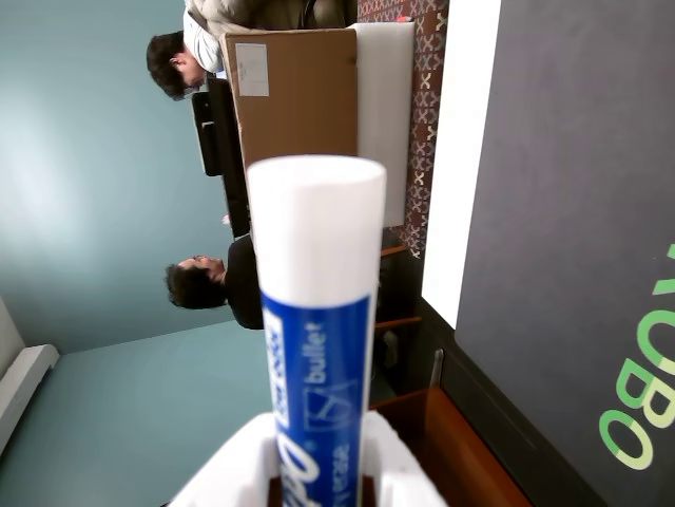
**Give me the depth of the surface at <243, 189>.**
75.4 centimeters from the camera.

**please estimate depth for the surface at <595, 190>**
About 23.8 centimeters.

**Camera-to-surface at <658, 262> range?**
20.8 centimeters from the camera.

**Is the surface at <92, 463> further away from the camera than the surface at <394, 174>?**
yes

**If you measured straight from the surface at <658, 262> to the surface at <92, 463> with a ruler, what would you get?**
Estimated: 262.4 centimeters.

**Depth estimate for the surface at <68, 148>, please.**
The depth is 221.3 centimeters.

**What's the range from the camera to the surface at <435, 338>?**
Its depth is about 177.4 centimeters.

**Estimate the true distance between the surface at <243, 189> and the surface at <595, 190>.**
63.6 centimeters or so.

